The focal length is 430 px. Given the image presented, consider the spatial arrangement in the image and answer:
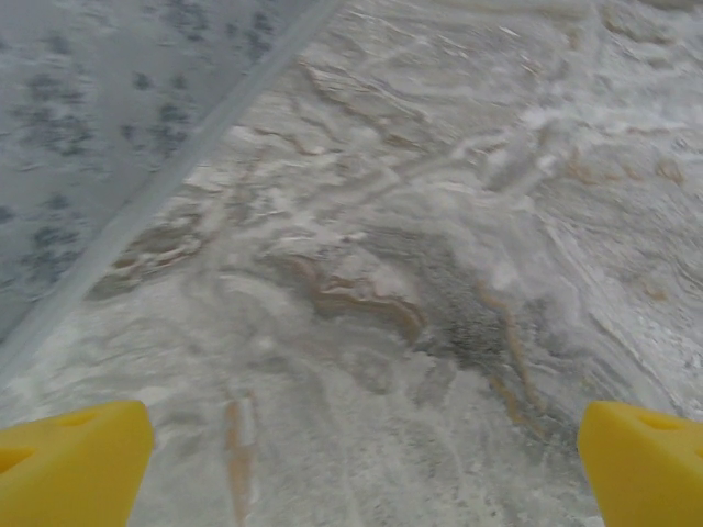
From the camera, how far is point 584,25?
0.282 m

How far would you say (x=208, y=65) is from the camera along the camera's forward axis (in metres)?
0.313

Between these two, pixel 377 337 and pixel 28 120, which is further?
pixel 28 120

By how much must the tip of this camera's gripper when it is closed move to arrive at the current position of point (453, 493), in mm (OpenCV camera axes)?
(35, 51, 67)

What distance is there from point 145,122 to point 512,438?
0.932 feet

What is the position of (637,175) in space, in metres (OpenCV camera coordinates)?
(0.146, -0.046, 0.222)

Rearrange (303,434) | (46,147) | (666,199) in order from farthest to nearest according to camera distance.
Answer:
(46,147)
(666,199)
(303,434)

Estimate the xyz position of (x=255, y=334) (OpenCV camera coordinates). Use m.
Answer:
(-0.046, 0.032, 0.197)

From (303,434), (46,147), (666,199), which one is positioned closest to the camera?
(303,434)

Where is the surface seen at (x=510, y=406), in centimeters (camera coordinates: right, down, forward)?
(6.2, 5.8, 17.3)

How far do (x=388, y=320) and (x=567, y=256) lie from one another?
0.091 meters

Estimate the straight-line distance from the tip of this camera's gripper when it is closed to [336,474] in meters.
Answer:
0.088

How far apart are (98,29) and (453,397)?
265 millimetres

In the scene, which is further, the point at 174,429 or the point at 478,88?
the point at 478,88

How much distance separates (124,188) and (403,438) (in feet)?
0.802

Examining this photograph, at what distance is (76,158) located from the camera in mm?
252

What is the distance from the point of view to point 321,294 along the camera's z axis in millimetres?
204

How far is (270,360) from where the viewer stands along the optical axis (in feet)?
0.626

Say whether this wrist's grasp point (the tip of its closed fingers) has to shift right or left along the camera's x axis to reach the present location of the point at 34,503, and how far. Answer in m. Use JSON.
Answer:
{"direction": "left", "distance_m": 0.049}

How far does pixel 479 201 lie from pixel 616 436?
0.157 m

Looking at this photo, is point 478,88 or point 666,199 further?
point 478,88

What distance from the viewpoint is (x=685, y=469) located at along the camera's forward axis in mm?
64

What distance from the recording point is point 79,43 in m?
0.229

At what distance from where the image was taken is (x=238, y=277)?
0.696 ft

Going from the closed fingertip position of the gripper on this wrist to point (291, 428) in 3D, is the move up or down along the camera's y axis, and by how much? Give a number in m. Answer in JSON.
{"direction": "down", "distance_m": 0.032}

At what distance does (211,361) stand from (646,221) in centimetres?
21.7

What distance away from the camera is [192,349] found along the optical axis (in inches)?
7.72
